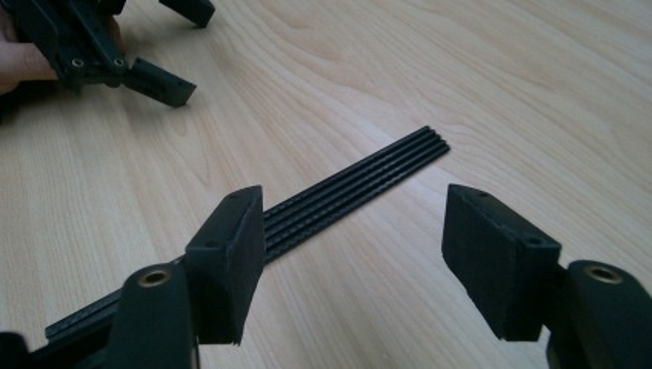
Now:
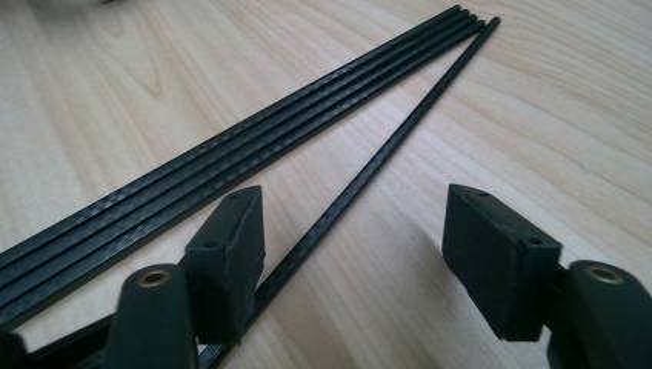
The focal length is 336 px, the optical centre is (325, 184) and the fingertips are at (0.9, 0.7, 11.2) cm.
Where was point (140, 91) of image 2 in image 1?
[196, 181]
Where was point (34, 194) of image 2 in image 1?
[125, 254]
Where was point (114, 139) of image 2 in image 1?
[177, 216]
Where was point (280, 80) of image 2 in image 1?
[293, 180]
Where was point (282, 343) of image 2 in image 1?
out of view
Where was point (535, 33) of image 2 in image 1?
[484, 151]
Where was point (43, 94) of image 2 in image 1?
[132, 179]
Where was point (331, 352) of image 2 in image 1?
out of view
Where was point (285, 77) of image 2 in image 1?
[296, 177]
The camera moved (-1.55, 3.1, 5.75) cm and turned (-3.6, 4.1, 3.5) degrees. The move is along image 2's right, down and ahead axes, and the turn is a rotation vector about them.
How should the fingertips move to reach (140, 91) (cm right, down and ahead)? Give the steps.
In image 1: (196, 181)
Lens distortion: small
Without the rotation = (196, 181) rotated by (3.6, -4.1, -3.5) degrees = (167, 168)
Parallax in y = 168 − 91 = 77 px
Pixels from centre = 168 − 184 = -16 px
Depth = (focal length × move down − pixels from centre × move ahead) / parallax = (336 × 3.1 − (-16) × 5.75) / 77 = (1041.6 − (-92)) / 77 = 1133.6 / 77 = 14.7 cm
Right of the camera = (x − centre x) × depth / focal length = (140 − 325) × 14.7 / 336 = -8.1 cm
Down from the camera = (y − centre y) × depth / focal length = (91 − 184) × 14.7 / 336 = -4.1 cm
Offset = (right, down, depth) − fingertips = (-8.1, -4.1, 14.7) − (0.9, 0.7, 11.2) = (-9.0, -4.8, 3.5) cm
Would the fingertips close on that exact spot? no
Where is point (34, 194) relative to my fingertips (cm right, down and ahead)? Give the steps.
In image 1: (125, 254)
Lens distortion: small
Without the rotation = (125, 254) rotated by (3.6, -4.1, -3.5) degrees = (98, 248)
Parallax in x = 98 − 34 = 64 px
Pixels from centre = 98 − 325 = -227 px
Depth = (focal length × move right − pixels from centre × move ahead) / parallax = (336 × (-1.55) − (-227) × 5.75) / 64 = (-520.8 − (-1305.25)) / 64 = 784.45 / 64 = 12.3 cm
Right of the camera ≈ -10.8 cm
Down from the camera ≈ 0.4 cm
Offset = (right, down, depth) − fingertips = (-10.8, 0.4, 12.3) − (0.9, 0.7, 11.2) = (-11.7, -0.3, 1.1) cm
Would the fingertips close on that exact spot? no
